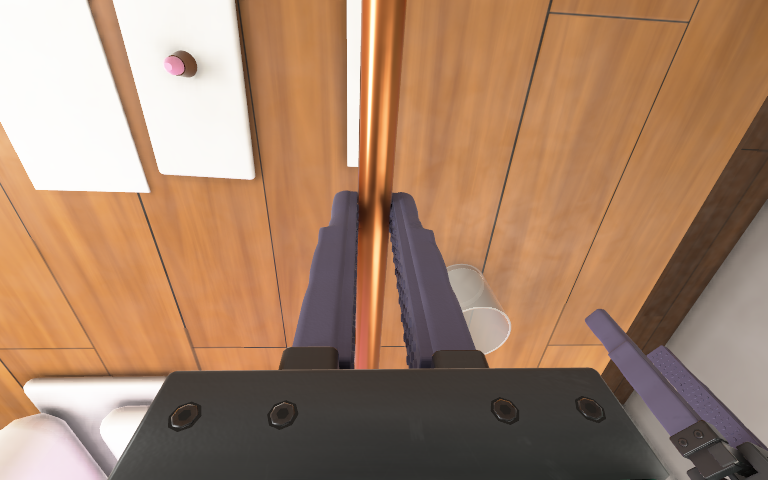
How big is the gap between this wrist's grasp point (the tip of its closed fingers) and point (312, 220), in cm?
25.2

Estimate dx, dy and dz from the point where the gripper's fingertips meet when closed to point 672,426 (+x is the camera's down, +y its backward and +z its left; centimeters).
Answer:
(12.9, -3.3, -17.8)

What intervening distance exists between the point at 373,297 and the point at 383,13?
0.12m

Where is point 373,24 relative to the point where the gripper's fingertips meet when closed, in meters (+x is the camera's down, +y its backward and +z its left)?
(-0.058, 0.052, -0.002)

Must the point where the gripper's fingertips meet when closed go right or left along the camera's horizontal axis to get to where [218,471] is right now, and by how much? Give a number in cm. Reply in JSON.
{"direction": "left", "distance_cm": 1.8}

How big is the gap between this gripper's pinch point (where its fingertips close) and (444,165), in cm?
23.4

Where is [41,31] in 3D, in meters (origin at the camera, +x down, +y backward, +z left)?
(-0.183, -0.293, 0.300)

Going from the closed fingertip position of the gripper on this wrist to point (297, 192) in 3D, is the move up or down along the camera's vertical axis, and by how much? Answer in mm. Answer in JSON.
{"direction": "up", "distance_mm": 38}

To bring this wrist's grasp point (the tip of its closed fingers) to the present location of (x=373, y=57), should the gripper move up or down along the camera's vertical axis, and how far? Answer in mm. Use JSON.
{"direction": "up", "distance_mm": 49}

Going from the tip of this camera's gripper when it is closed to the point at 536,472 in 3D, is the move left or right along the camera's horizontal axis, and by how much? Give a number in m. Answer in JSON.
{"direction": "right", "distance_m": 0.027}

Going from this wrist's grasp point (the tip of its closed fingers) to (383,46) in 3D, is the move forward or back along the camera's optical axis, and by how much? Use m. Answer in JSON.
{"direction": "back", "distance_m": 0.049}

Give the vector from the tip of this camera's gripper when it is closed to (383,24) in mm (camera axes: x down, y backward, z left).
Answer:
(-58, 53, -5)

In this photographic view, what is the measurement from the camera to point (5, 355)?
0.49 m

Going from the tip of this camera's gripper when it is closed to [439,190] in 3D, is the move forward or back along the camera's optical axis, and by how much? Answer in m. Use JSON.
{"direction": "forward", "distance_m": 0.227}

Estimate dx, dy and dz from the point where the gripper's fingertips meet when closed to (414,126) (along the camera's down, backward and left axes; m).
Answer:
(-0.104, -0.188, -0.038)

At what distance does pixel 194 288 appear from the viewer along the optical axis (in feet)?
1.47

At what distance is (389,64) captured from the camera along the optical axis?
4.79 inches

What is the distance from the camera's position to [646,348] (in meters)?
1.72
